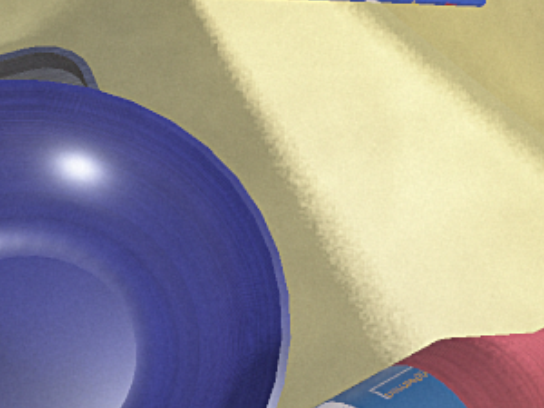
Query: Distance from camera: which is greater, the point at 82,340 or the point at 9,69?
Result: point at 9,69
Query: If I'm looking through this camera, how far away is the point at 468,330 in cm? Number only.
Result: 49.0
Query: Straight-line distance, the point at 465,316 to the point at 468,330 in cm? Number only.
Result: 0.7
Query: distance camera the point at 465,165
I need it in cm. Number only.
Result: 54.5
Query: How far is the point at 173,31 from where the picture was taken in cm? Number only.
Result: 60.8
